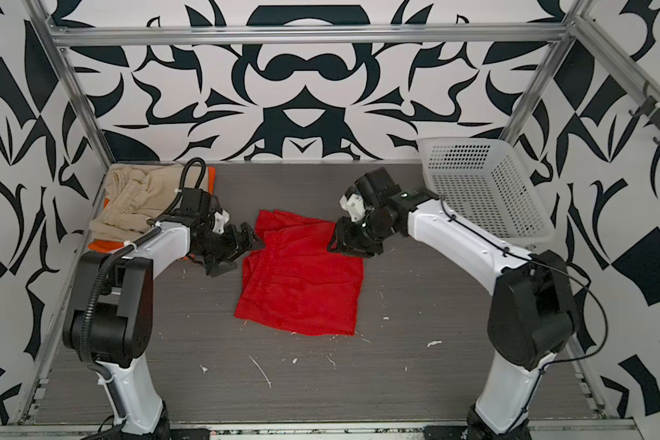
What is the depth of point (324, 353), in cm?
87.5
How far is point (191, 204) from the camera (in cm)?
80.8
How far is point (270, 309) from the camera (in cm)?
90.6
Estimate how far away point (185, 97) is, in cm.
112.1
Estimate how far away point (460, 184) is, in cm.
119.1
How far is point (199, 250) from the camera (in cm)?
82.4
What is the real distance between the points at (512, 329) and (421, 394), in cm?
40.0
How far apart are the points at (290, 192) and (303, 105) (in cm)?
24.8
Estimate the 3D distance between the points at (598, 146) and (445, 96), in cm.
37.9
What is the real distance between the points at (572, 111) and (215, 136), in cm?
92.6
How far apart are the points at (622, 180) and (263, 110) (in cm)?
84.3
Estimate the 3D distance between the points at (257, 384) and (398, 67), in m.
0.83
